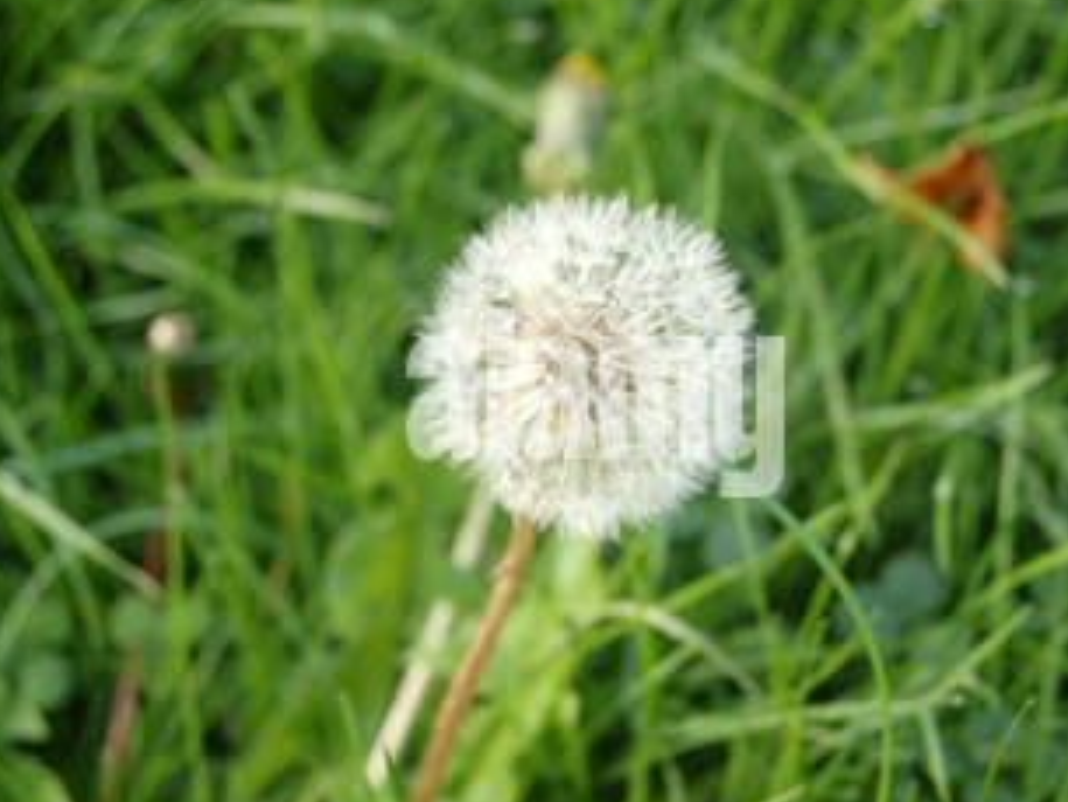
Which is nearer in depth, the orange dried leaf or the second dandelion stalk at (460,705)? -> the second dandelion stalk
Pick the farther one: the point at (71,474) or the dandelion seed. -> the point at (71,474)
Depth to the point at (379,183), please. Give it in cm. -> 45.9 cm
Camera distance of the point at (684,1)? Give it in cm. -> 48.1 cm
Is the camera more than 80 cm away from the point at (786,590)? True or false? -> false
